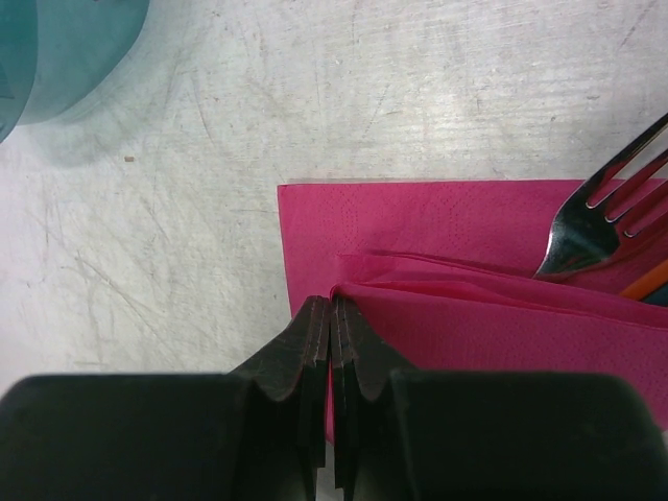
Would shoving the napkin at (436,260) rightward bring it closer to the middle of the picture? Answer in JSON. -> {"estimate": "no"}
Which border of the image, right or left, is farther from the napkin at (436,260)? Answer in JSON. -> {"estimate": "left"}
